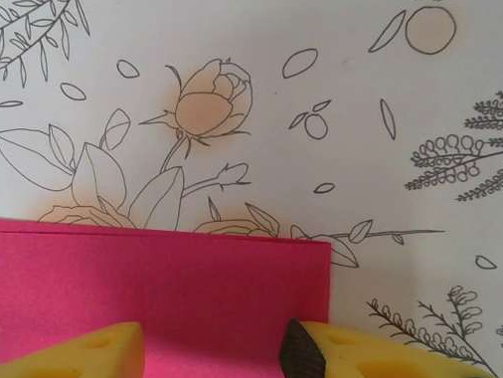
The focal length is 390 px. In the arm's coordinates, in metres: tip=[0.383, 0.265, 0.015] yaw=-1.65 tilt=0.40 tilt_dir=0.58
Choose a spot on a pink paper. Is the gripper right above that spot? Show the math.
Pink paper: at (215, 299)
Spot straight below the gripper: (222, 332)
Offset right in the image ≈ -0.002 m
Offset up in the image ≈ 0.009 m
Image right, in the arm's axes = (cos(yaw), sin(yaw)) = (cos(-1.65), sin(-1.65)) = (-0.079, -0.997)
Image up, in the arm's axes = (-sin(yaw), cos(yaw)) = (0.997, -0.079)
Move = offset right · image right + offset up · image up = -0.002 · (-0.079, -0.997) + 0.009 · (0.997, -0.079) = (0.009, 0.001) m
New position = tip + move = (0.383, 0.265) + (0.009, 0.001) = (0.392, 0.266) m
Length of the move = √(0.009² + 0.001²) = 0.009 m
Lined up (within 0.02 m)? 0.009 < 0.02, so yes
